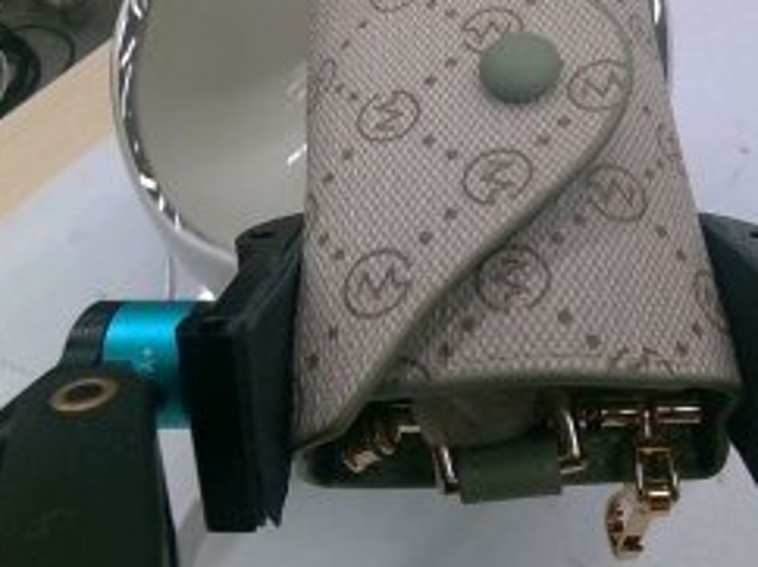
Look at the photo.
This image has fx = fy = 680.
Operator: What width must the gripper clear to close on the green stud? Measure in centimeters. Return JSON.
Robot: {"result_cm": 1.1}
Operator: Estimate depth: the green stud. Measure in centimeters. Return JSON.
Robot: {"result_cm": 8.7}
